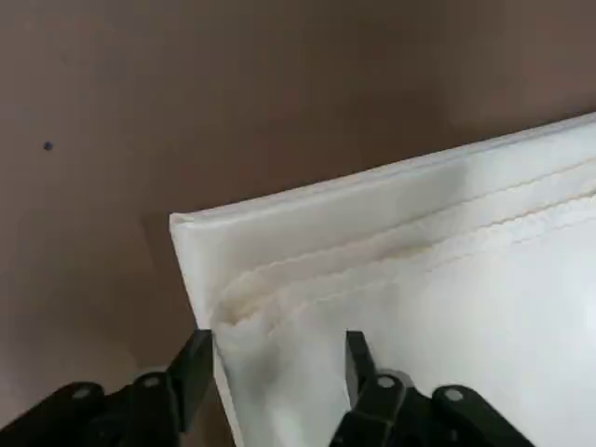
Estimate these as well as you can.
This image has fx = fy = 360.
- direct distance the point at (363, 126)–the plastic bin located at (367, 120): No plastic bin in view.
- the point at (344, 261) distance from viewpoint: 17 cm.
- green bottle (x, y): Not in the image.
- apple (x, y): No apple visible.
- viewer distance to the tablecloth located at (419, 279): 18 cm.
